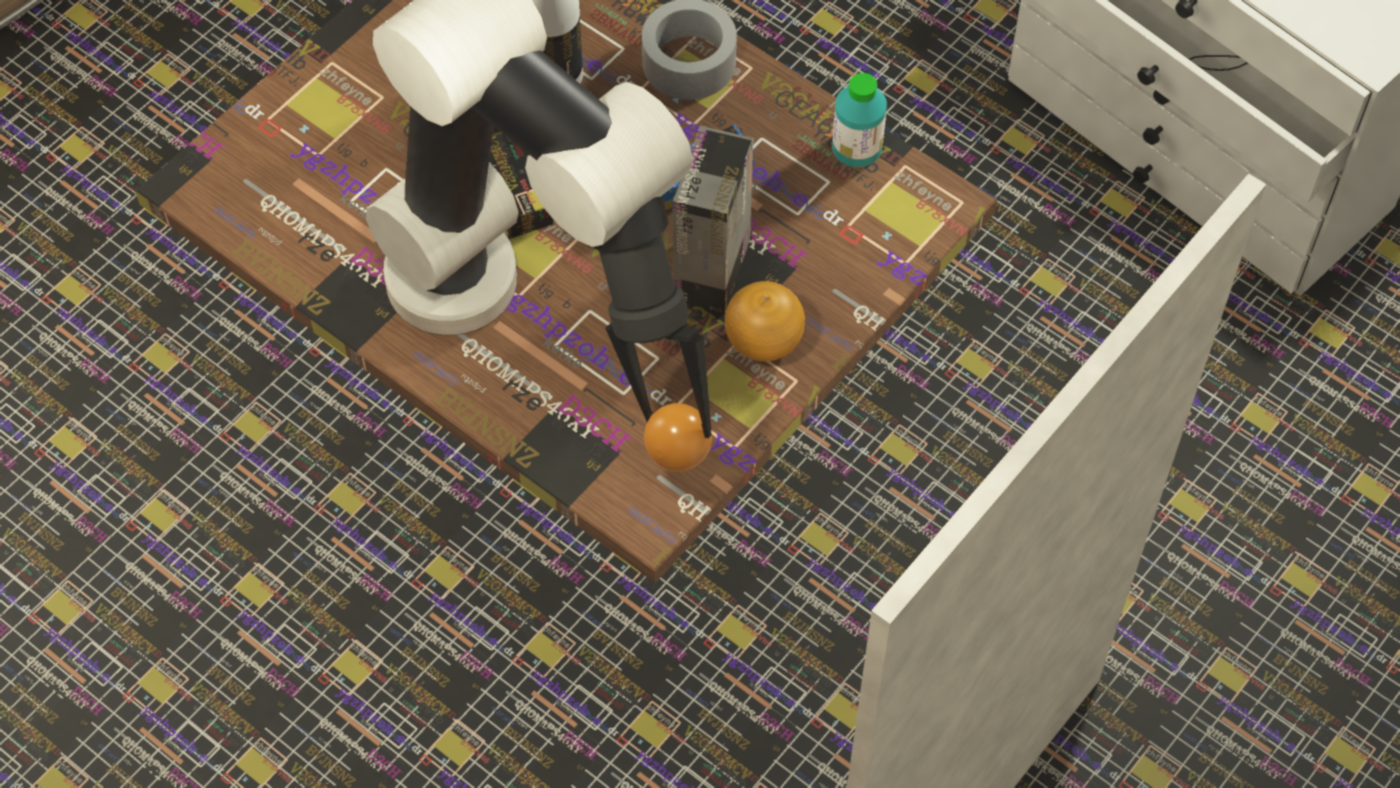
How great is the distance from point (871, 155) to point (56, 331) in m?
1.502

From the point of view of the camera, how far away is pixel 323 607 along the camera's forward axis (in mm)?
3466

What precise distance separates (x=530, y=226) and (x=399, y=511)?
94.8cm

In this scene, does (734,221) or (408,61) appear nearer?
(408,61)

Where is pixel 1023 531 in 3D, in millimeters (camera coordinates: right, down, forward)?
(314, 134, 2420)

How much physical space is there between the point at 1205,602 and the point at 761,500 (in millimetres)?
638

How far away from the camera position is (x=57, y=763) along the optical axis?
3.345 meters

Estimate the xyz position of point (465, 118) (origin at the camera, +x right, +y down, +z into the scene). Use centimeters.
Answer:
(-21.7, -25.5, 230.5)

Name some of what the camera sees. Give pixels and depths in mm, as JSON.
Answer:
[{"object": "box", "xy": [713, 218], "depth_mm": 2509}]

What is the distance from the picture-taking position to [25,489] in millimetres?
3561

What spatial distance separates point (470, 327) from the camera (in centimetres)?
263.0

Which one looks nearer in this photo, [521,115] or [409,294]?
[521,115]

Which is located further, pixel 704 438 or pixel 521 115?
pixel 704 438

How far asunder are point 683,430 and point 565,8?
53.7cm

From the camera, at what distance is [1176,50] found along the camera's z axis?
359.5 cm

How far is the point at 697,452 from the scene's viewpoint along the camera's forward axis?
8.021 feet

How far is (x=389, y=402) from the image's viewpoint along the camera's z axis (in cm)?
363.7

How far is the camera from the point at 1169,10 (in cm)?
363.3
